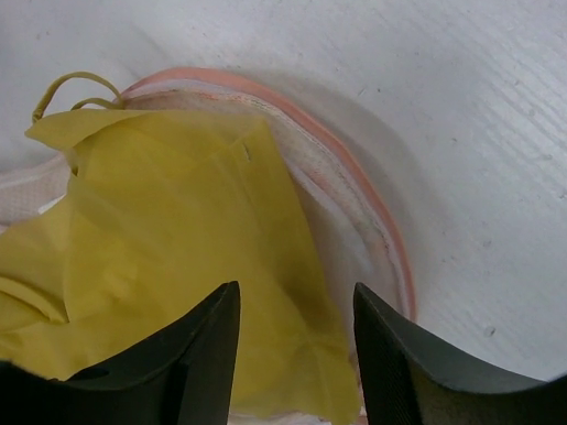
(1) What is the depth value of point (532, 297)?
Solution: 0.177 m, roughly.
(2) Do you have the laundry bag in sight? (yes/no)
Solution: Yes.
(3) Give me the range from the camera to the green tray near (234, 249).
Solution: I'd need a view that shows the green tray, and this one doesn't.
